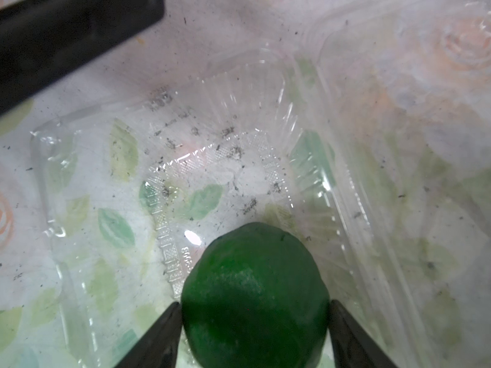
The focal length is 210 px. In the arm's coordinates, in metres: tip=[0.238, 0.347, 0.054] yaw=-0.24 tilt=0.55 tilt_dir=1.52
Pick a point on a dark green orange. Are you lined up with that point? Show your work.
Dark green orange: pixel (254, 293)
Going straight down, the gripper lands at: (255, 309)
Offset right in the image ≈ 0.001 m
Offset up in the image ≈ 0.012 m
Image right, in the arm's axes = (cos(yaw), sin(yaw)) = (cos(-0.24), sin(-0.24)) = (0.971, -0.238)
Image up, in the arm's axes = (-sin(yaw), cos(yaw)) = (0.238, 0.971)
Move = offset right × image right + offset up × image up = 0.001 × (0.971, -0.238) + 0.012 × (0.238, 0.971) = (0.004, 0.011) m
Goal = tip + move = (0.238, 0.347) + (0.004, 0.011) = (0.242, 0.358) m
Distance to move = √(0.004² + 0.011²) = 0.012 m
Lined up (within 0.02 m)? 0.012 < 0.02, so yes
